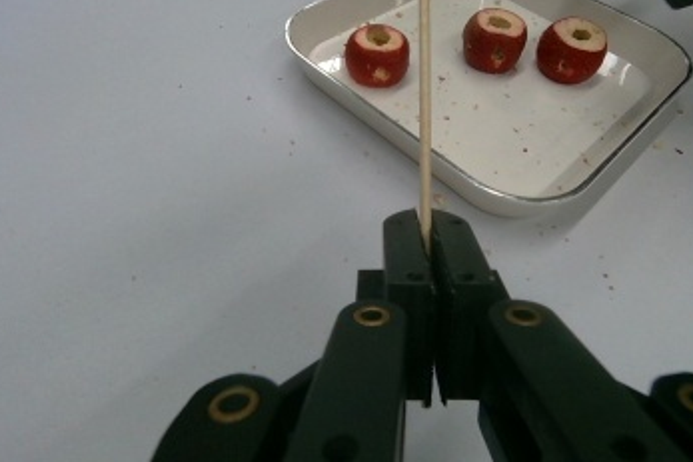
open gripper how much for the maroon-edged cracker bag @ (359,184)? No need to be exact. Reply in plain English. I don't see the maroon-edged cracker bag anywhere in the frame.
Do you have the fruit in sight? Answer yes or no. Yes.
